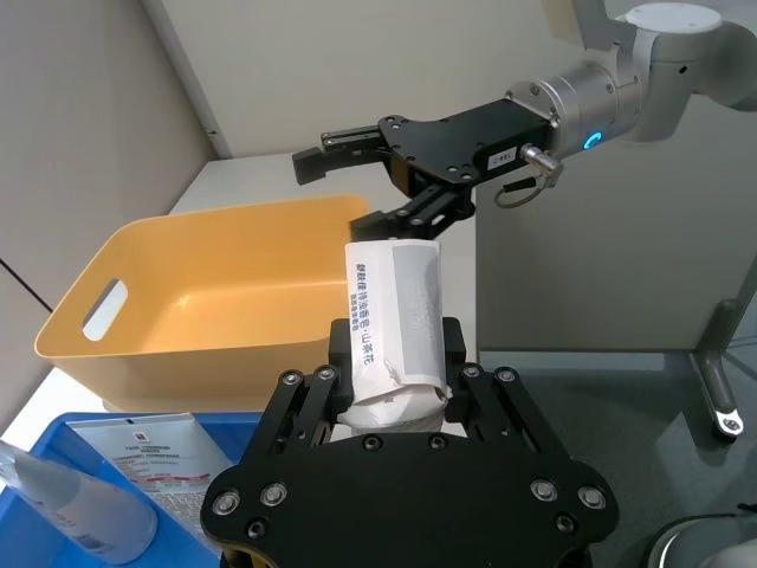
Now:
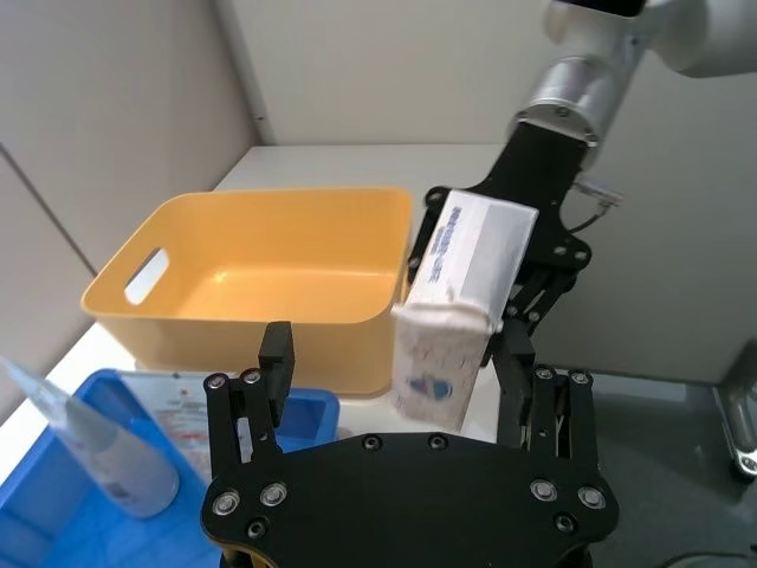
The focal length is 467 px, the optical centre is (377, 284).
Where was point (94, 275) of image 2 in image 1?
[48, 314]
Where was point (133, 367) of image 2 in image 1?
[100, 407]
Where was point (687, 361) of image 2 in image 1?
[662, 331]
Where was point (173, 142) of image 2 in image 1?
[122, 167]
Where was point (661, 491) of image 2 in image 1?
[650, 460]
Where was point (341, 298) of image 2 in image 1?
[309, 311]
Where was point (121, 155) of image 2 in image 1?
[66, 187]
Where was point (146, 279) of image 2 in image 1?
[104, 314]
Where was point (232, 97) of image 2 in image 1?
[181, 114]
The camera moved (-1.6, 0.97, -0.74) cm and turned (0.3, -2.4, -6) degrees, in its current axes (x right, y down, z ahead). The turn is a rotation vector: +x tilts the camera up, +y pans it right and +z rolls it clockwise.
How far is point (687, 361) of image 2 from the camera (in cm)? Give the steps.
Same point in image 1: (662, 331)
Lens distortion: small
Corrected for the turn = (662, 331) rotated by (-0.3, 2.4, 6) degrees = (683, 366)
Disparity in y = 366 - 361 = 5 px, too small to triangulate
Estimated depth ≈ 112.5 cm
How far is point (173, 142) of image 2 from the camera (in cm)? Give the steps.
Same point in image 1: (122, 167)
Lens distortion: small
Corrected for the turn = (122, 167) rotated by (-0.3, 2.4, 6) degrees = (160, 148)
Disparity in x = 160 - 173 = -13 px
Pixels from centre = 160 - 377 = -217 px
Depth = (focal length * move right - pixels from centre * move ahead) / disparity = (467 * (-1.6) - (-217) * (-0.74)) / (-13) = (-747.2 - 160.58) / (-13) = -907.78 / (-13) = 69.8 cm
